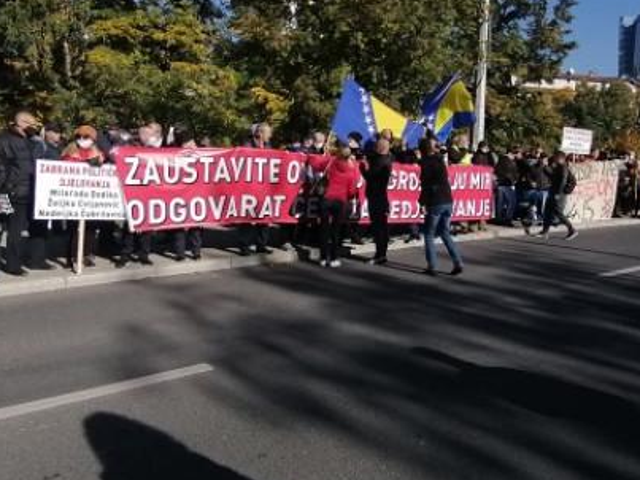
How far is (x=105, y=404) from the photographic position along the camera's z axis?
16.3 ft

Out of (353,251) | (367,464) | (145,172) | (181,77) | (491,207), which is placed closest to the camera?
(367,464)

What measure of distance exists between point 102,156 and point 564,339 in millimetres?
6214

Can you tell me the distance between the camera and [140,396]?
5122 millimetres

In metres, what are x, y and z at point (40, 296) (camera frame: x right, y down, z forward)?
(-3.01, 0.61, 8.46)

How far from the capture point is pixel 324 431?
454 centimetres

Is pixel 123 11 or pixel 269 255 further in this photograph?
pixel 123 11

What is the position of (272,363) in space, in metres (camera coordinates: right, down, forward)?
(-0.36, 0.96, 5.91)

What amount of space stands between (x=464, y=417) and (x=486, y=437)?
35cm

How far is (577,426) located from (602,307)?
12.9 ft

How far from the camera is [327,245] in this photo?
1081 cm

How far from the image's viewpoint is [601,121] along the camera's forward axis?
63765 mm

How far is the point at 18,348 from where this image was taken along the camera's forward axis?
6.31 meters

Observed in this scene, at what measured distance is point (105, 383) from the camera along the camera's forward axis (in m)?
5.39

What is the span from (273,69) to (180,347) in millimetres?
13845

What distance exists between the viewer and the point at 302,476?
155 inches

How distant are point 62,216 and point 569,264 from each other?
735 cm

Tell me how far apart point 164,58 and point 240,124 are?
19.8 ft

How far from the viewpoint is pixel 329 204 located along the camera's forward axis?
1073 centimetres

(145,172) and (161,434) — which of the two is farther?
(145,172)

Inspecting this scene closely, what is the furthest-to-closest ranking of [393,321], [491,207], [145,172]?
[491,207]
[145,172]
[393,321]

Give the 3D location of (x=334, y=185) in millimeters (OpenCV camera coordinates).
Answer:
(214, -782, 10710)

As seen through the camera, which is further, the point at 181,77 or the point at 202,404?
the point at 181,77
